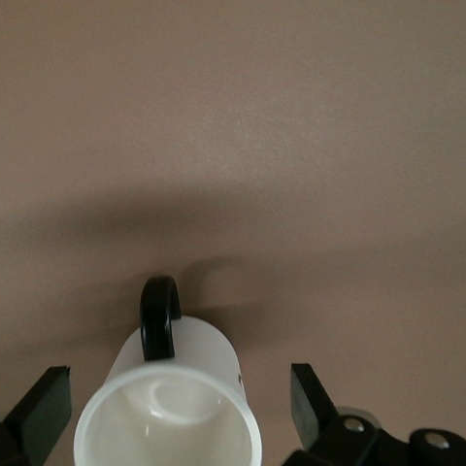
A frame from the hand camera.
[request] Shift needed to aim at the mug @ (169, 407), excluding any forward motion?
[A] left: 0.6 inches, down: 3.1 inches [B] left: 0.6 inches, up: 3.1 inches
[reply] A
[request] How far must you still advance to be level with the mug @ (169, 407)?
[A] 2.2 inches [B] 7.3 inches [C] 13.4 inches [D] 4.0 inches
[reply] D
